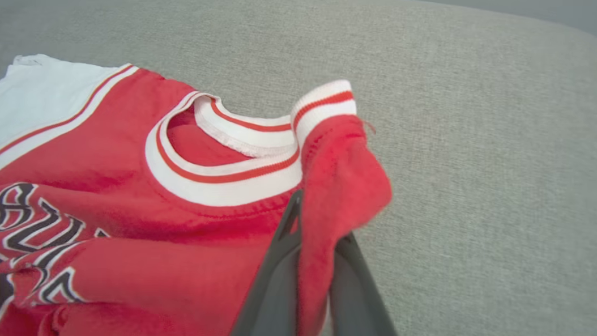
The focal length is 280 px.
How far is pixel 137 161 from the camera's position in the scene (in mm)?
188

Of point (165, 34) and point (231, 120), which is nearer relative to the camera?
point (231, 120)

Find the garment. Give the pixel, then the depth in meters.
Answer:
(167, 196), 0.175 meters

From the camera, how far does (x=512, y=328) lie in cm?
15.1

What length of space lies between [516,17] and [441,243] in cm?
27.2

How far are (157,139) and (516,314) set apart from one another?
9.91 inches

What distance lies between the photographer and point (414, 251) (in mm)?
169

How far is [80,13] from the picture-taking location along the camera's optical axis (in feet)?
0.96

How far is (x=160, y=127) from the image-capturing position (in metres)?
0.20

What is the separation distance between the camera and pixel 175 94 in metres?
0.22

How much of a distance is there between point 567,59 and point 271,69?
273 mm

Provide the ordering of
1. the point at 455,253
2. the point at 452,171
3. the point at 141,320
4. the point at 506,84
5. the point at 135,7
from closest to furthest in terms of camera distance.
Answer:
the point at 141,320, the point at 455,253, the point at 452,171, the point at 506,84, the point at 135,7

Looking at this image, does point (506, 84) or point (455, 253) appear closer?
point (455, 253)

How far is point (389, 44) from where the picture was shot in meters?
0.25

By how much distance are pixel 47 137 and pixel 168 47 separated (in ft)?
0.41

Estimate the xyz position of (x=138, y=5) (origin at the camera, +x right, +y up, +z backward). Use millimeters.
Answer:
(-171, 173, -295)

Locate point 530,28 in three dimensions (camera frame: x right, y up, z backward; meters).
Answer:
(0.231, 0.139, -0.267)

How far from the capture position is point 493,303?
0.16m
